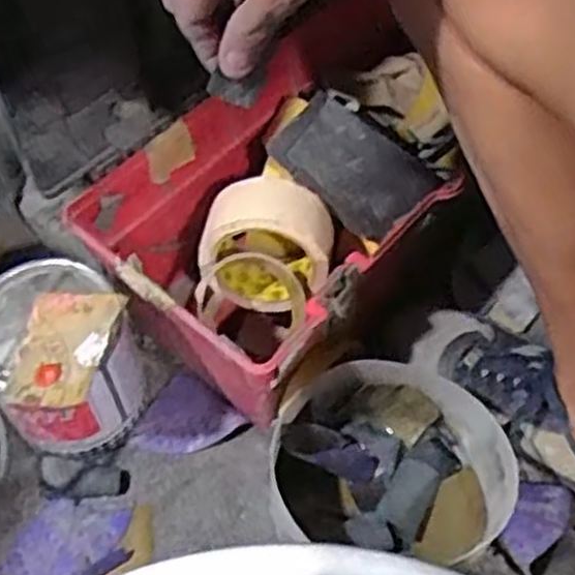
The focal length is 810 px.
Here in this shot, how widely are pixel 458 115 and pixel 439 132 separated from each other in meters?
0.23

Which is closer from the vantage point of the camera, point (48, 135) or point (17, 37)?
point (17, 37)

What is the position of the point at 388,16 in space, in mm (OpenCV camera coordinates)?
(89, -241, 702)

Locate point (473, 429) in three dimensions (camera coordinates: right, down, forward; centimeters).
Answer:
(13.3, 10.1, 58.0)

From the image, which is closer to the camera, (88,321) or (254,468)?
(88,321)

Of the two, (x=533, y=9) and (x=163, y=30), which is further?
(x=163, y=30)

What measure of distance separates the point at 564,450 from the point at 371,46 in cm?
38.5

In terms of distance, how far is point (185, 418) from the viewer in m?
0.66

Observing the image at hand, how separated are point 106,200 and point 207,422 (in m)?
0.19

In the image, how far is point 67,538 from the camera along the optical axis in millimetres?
610

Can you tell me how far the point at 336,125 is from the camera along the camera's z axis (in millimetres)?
642

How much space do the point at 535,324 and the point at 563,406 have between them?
0.16 m

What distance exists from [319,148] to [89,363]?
23.7 centimetres

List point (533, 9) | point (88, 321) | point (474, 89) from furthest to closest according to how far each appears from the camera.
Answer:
1. point (88, 321)
2. point (474, 89)
3. point (533, 9)

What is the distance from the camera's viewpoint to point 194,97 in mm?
636

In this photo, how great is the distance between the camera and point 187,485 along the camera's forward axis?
24.90 inches

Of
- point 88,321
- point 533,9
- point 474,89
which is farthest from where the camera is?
point 88,321

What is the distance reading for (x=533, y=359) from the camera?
617mm

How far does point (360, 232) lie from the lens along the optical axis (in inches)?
25.61

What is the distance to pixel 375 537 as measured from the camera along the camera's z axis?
0.57m

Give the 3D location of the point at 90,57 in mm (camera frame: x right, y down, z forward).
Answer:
(-130, -152, 537)

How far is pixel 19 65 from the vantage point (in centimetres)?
50.7

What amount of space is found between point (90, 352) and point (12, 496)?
0.16 meters
